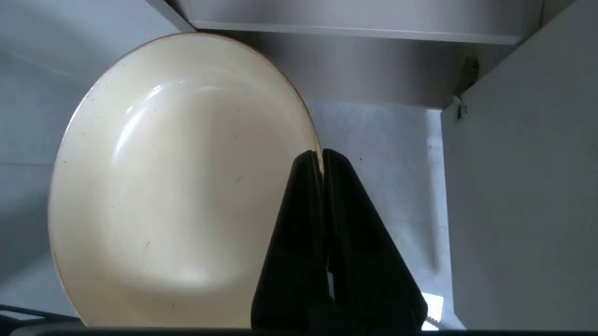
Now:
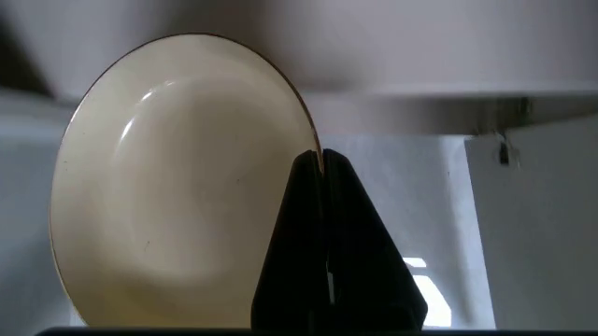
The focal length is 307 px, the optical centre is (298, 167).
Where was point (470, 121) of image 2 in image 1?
[442, 95]
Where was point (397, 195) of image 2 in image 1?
[387, 158]
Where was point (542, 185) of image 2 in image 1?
[474, 122]
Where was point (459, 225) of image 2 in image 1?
[433, 187]
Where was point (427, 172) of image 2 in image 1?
[412, 142]
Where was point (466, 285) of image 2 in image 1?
[434, 237]
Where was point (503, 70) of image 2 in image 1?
[436, 27]
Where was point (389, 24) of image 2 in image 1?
out of view
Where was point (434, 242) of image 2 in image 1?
[412, 199]
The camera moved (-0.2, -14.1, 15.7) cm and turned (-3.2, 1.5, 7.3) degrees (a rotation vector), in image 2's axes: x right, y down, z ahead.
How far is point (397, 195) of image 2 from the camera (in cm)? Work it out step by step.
In image 1: (387, 158)
Lens distortion: small
Without the rotation = (387, 158) rotated by (3.2, -1.5, -7.3) degrees = (376, 130)
Parallax in y = 130 - 195 = -65 px
Pixels from centre = 130 - 167 = -37 px
Depth = (focal length × move down - pixels from centre × move ahead) / parallax = (307 × (-14.1) - (-37) × 15.7) / (-65) = (-4328.7 - (-580.9)) / (-65) = -3747.8 / (-65) = 57.7 cm
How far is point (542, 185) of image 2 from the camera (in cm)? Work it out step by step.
In image 1: (474, 122)
Lens distortion: small
Without the rotation = (474, 122) rotated by (3.2, -1.5, -7.3) degrees = (457, 84)
Parallax in y = 84 - 185 = -101 px
Pixels from centre = 84 - 167 = -83 px
Depth = (focal length × move down - pixels from centre × move ahead) / parallax = (307 × (-14.1) - (-83) × 15.7) / (-101) = (-4328.7 - (-1303.1)) / (-101) = -3025.6 / (-101) = 30.0 cm
